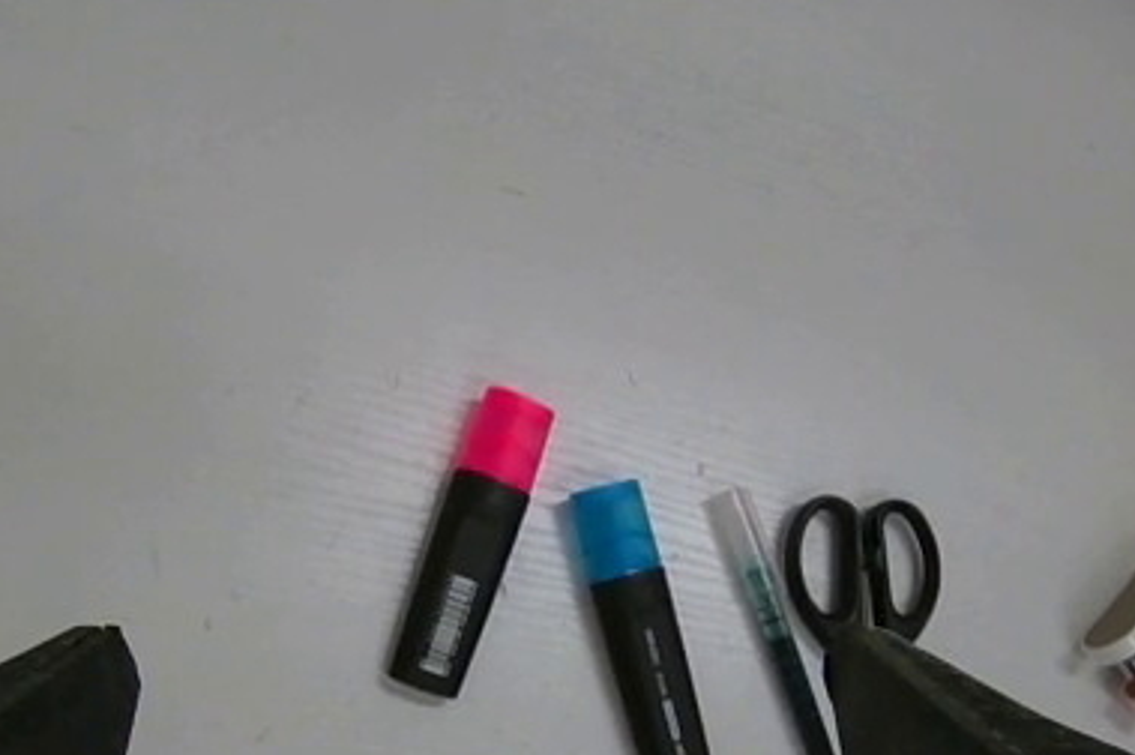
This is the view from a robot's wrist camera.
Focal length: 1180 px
**How far from the camera would you say the pink-capped highlighter near (489, 492) is (inches)? Roughly is fine.**
15 inches.

**How long is the pink-capped highlighter near (489, 492) in reality (inches)? Roughly is fine.**
4 inches.

**The pink-capped highlighter near (489, 492) less wide than 2 inches?**
Yep.

**What's the camera depth reading for the black-handled scissors (inches)? Roughly is fine.**
17 inches.

**the depth at the pen near (735, 513) (inches)? Roughly is fine.**
17 inches.

**Between the pink-capped highlighter near (489, 492) and the black-handled scissors near (860, 597), what's the distance (inches)? Roughly is fine.**
6 inches.

